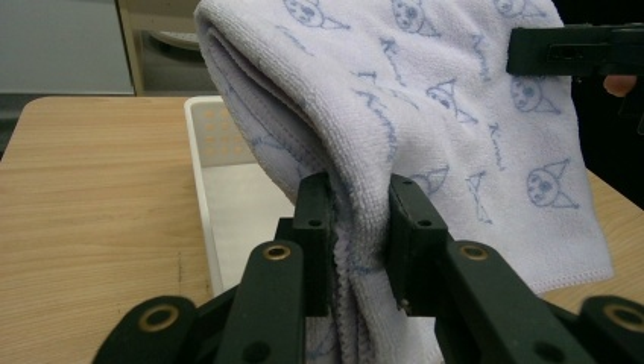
<question>Find which of point <414, 173> and point <579, 190> lies farther from the camera.</question>
<answer>point <579, 190></answer>
<question>point <311, 190> further than 21 centimetres from cam</question>
<answer>no</answer>
<question>Farther one, point <621, 255> or point <363, 155>?</question>
<answer>point <621, 255></answer>
<question>How do point <585, 245> and point <232, 171> compare, which is closer to the camera?</question>
<answer>point <585, 245></answer>
<question>Can you measure point <414, 173> to point <585, 245>, in centimeters? No need to be exact. Don't use digits.</question>
<answer>thirteen centimetres</answer>
<question>Can you measure point <579, 190> to point <311, 190>, in centimeters? No need to be exact. Don't use digits.</question>
<answer>seventeen centimetres</answer>
